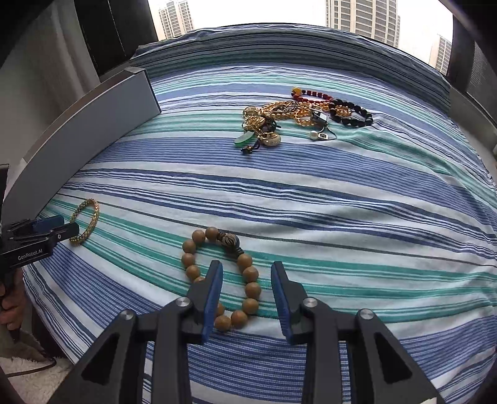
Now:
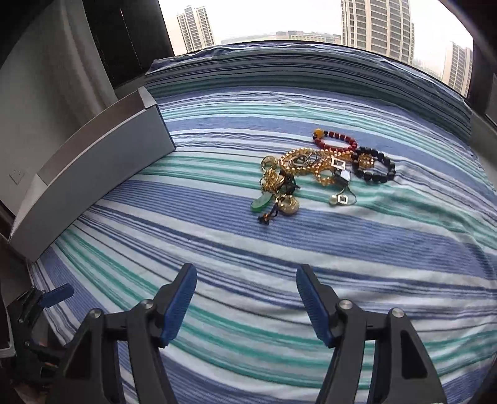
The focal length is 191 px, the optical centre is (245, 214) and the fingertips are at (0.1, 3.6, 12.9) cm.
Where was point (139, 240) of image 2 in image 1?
[122, 187]
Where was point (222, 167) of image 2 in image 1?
[206, 119]
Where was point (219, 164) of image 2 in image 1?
[203, 118]
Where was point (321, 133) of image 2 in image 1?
[299, 91]
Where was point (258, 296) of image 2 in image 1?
[245, 216]
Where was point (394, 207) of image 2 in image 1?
[374, 145]
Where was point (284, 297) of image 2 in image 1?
[273, 215]
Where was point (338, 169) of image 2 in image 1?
[316, 111]
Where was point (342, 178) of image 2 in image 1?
[321, 119]
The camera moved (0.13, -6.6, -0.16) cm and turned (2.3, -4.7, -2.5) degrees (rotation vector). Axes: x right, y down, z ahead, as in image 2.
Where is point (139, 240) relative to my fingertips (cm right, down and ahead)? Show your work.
In image 1: (122, 187)
Lens distortion: too large to triangulate
Estimated depth ≈ 21.7 cm
Right of the camera ≈ -13.8 cm
Down from the camera ≈ 3.3 cm
Offset = (right, down, depth) - fingertips = (-13.8, 3.3, 21.7) - (0.1, 3.6, 12.9) = (-13.9, -0.3, 8.8) cm
Is that point where the fingertips would close? no
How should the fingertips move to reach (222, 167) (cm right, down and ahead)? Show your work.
In image 1: (206, 119)
Lens distortion: too large to triangulate
Estimated depth ≈ 26.6 cm
Right of the camera ≈ -3.3 cm
Down from the camera ≈ -6.8 cm
Offset = (right, down, depth) - fingertips = (-3.3, -6.8, 26.6) - (0.1, 3.6, 12.9) = (-3.4, -10.4, 13.7) cm
Is that point where the fingertips would close? no
